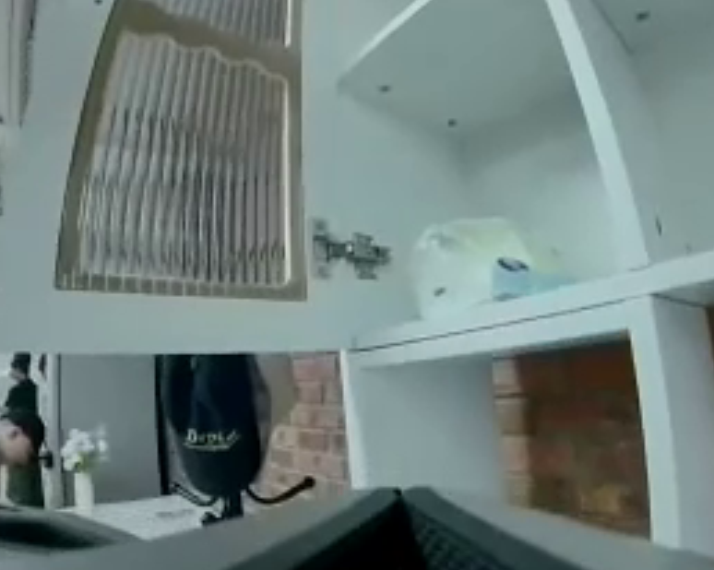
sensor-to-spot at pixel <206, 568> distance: 0.064 m
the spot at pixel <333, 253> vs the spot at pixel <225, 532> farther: the spot at pixel <333, 253>
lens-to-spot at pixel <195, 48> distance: 0.389 m
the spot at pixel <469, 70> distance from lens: 0.462 m
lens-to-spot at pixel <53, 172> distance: 0.293 m
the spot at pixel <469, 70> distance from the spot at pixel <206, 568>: 0.529 m
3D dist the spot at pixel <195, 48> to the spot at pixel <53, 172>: 0.195 m
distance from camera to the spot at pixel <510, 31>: 0.396 m
